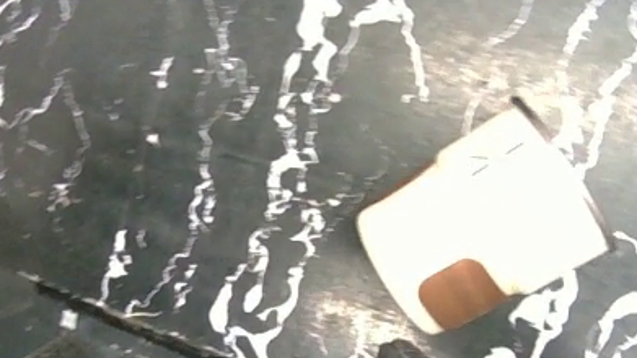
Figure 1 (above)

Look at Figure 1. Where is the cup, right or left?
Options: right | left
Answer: right
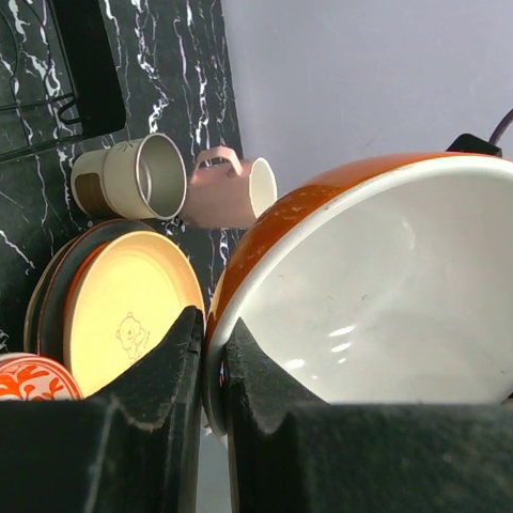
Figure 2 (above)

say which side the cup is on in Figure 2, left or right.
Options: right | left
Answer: left
